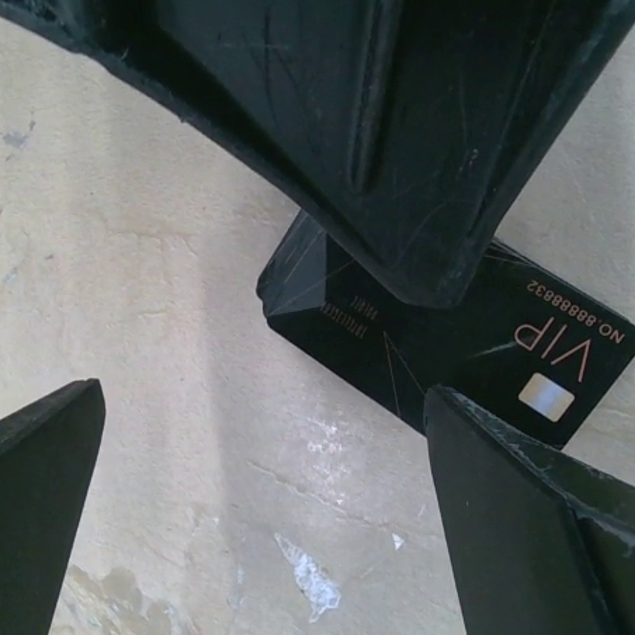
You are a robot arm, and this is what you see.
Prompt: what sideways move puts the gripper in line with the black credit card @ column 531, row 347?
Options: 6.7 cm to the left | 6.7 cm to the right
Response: 6.7 cm to the right

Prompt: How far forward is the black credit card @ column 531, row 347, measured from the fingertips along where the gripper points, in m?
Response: 0.011 m

